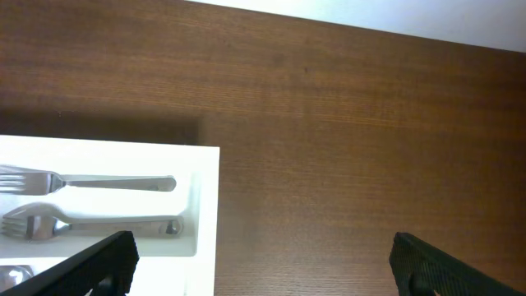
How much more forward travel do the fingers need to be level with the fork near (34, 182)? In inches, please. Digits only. 7.1
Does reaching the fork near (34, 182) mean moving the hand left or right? left
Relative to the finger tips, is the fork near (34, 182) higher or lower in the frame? higher
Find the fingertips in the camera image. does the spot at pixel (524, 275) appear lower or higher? lower
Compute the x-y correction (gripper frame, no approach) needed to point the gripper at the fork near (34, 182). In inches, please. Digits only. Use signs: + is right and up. -10.0, -3.4
